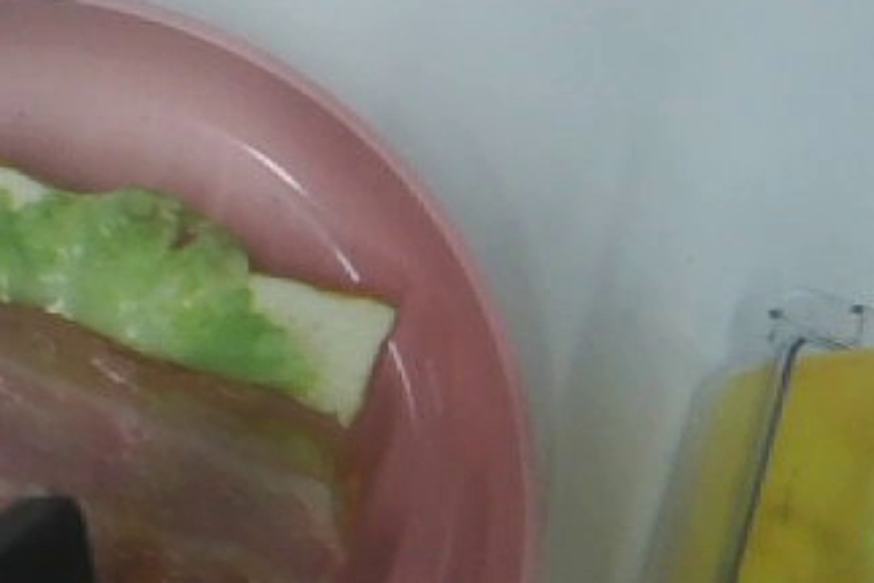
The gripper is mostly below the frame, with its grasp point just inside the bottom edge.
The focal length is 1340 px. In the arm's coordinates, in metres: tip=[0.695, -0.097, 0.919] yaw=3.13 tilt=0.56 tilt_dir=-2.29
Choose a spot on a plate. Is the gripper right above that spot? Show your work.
Plate: at (93, 90)
Going straight down, the gripper lands at: (277, 417)
Offset right in the image ~ -0.033 m
Offset up in the image ~ 0.067 m
Image right, in the arm's axes = (cos(yaw), sin(yaw)) = (cos(3.13), sin(3.13)) = (-1.000, 0.012)
Image up, in the arm's axes = (-sin(yaw), cos(yaw)) = (-0.012, -1.000)
Move = offset right * image right + offset up * image up = -0.033 * (-1.000, 0.012) + 0.067 * (-0.012, -1.000) = (0.032, -0.067) m
New position = tip + move = (0.695, -0.097) + (0.032, -0.067) = (0.727, -0.164) m
Distance to move = sqrt(0.032**2 + (-0.067)**2) = 0.074 m
Lined up (within 0.02 m)? 0.074 >= 0.02, so no
